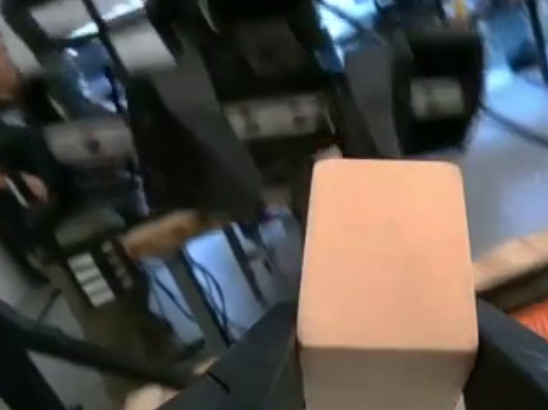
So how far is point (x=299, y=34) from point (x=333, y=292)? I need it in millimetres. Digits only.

164

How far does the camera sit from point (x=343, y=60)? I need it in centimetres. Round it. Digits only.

22

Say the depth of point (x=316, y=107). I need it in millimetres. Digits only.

228

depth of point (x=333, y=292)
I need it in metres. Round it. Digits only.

0.09

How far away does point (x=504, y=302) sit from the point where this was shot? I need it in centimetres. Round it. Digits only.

65

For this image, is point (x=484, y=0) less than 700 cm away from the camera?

yes

